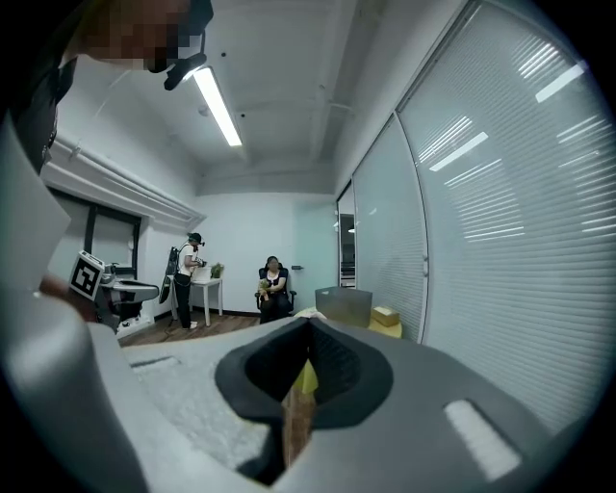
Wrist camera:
What's the distance from my viewpoint to the spot at pixel <267, 206> in cm? Return JSON.
Answer: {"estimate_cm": 289}
please estimate depth for the spot at pixel <261, 301>
(in cm) Return JSON.
Answer: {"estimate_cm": 213}
Find the depth of the spot at pixel <192, 215>. (in cm) Return JSON.
Answer: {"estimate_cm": 262}
What's the camera depth reading for the spot at pixel <242, 310> in cm? Return JSON.
Answer: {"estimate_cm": 271}
What's the camera's distance to the spot at pixel <346, 243> in cm? Return JSON.
Answer: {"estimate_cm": 295}
The spot at pixel <247, 267> is how far from the camera in cm? Return JSON.
Answer: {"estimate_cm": 278}
